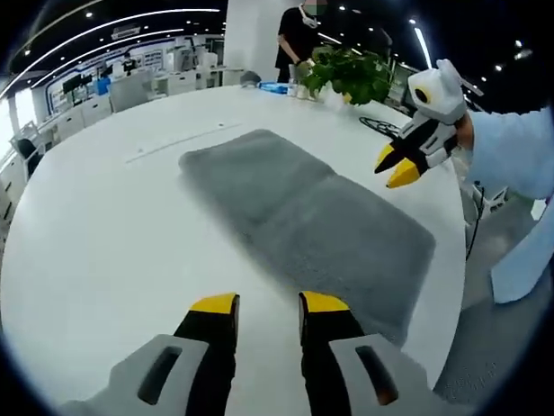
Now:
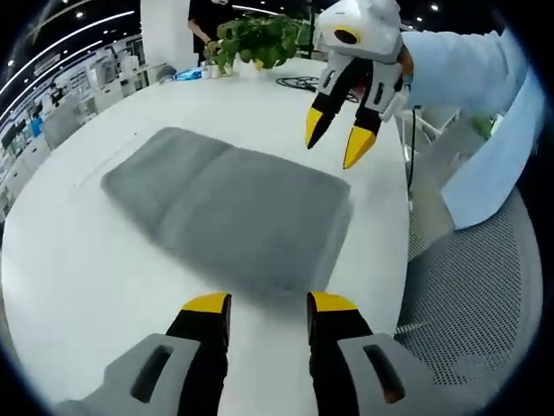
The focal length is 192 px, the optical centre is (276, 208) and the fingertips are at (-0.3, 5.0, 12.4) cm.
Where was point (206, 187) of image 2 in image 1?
[313, 205]
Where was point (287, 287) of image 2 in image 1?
[376, 318]
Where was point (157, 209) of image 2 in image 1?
[257, 209]
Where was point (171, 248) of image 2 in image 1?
[268, 255]
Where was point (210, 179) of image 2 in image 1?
[317, 198]
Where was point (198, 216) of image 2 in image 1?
[305, 233]
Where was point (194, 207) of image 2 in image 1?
[301, 223]
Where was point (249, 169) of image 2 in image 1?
[354, 200]
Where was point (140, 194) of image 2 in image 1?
[233, 186]
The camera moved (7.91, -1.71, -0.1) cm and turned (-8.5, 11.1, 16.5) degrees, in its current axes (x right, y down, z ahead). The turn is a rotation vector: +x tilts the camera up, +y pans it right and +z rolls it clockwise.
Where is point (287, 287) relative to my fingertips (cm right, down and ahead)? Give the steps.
Same point in image 1: (376, 318)
Lens distortion: too large to triangulate
Estimated depth ~ 15.9 cm
Right of the camera ~ 1.0 cm
Down from the camera ~ 7.0 cm
From the fingertips = (right, down, depth) - fingertips = (1.0, 7.0, 15.9) - (-0.3, 5.0, 12.4) = (1.3, 2.0, 3.5) cm
Is that point where the fingertips would close? no
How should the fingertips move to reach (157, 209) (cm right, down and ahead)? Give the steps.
Same point in image 1: (257, 209)
Lens distortion: too large to triangulate
Estimated depth ~ 20.2 cm
Right of the camera ~ -14.5 cm
Down from the camera ~ 0.1 cm
From the fingertips = (right, down, depth) - fingertips = (-14.5, 0.1, 20.2) - (-0.3, 5.0, 12.4) = (-14.2, -4.9, 7.8) cm
Is that point where the fingertips would close? no
